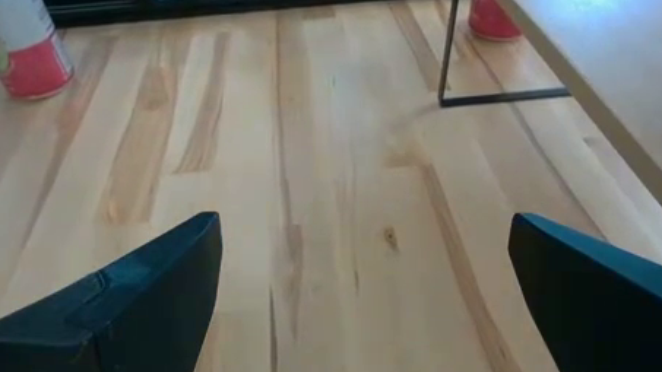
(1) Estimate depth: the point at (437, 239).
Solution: Close to 33.0 cm.
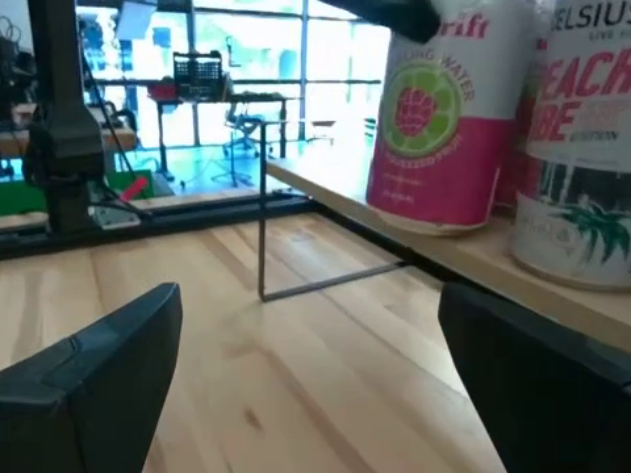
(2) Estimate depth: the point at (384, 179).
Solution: Close to 22.7 cm.
